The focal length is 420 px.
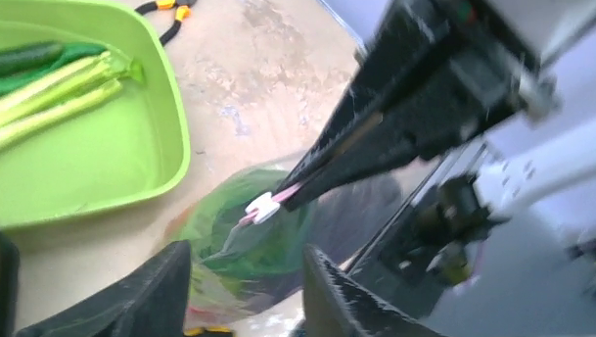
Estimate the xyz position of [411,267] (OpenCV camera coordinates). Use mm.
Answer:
(168, 148, 640)

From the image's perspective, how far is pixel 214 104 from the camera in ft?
2.049

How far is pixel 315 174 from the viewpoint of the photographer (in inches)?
8.63

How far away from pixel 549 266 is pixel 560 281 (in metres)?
0.030

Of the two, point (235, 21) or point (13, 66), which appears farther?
point (235, 21)

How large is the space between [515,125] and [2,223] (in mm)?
825

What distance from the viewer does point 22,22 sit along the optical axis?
0.494m

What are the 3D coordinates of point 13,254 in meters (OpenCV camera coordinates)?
(-0.233, 0.070, 0.325)

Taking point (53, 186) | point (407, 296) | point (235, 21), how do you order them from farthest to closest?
point (235, 21) → point (407, 296) → point (53, 186)

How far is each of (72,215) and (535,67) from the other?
1.283ft

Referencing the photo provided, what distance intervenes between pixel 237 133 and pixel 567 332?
0.641 m

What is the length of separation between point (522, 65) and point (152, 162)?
45.8cm

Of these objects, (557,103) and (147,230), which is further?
(147,230)

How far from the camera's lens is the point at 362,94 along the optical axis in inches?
7.71

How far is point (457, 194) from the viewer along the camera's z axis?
0.575 m

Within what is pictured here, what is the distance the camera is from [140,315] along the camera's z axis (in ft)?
0.264

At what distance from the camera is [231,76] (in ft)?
2.173

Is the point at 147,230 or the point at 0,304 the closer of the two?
the point at 0,304

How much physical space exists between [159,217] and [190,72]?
9.42 inches

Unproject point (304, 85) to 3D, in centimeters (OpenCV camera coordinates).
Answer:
(1.0, -14.1, 72.7)

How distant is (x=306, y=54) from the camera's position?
765 mm

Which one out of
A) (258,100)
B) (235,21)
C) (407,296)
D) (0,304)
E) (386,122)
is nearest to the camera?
(386,122)

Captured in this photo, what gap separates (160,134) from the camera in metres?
0.532
